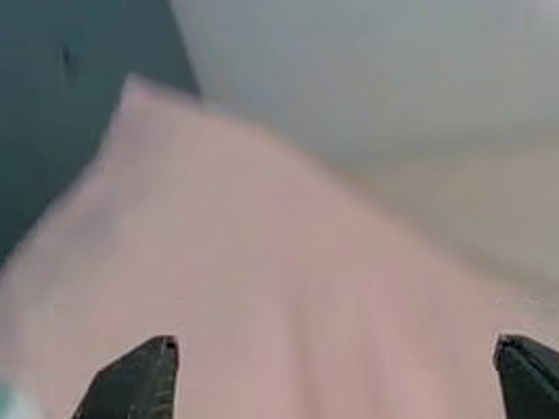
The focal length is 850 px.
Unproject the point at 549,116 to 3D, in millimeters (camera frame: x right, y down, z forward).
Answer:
(255, -87, 805)

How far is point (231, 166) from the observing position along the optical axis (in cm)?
44.2

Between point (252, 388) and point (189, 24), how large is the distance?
1.770ft

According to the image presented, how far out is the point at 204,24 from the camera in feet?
2.668

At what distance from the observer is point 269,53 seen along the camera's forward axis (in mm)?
816

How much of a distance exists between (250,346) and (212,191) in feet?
0.321

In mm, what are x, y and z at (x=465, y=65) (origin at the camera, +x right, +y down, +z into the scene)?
(174, -133, 794)

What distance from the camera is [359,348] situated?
378 millimetres

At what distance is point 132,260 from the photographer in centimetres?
37.9

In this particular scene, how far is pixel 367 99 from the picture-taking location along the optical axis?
82.1 cm

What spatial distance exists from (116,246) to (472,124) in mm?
512

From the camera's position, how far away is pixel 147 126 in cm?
48.0

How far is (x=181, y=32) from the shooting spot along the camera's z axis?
0.812 metres

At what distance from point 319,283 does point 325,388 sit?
5.6cm

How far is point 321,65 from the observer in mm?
814

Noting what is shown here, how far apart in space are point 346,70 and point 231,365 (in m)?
0.512

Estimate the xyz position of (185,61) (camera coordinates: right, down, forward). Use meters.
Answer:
(-0.089, -0.140, 0.810)
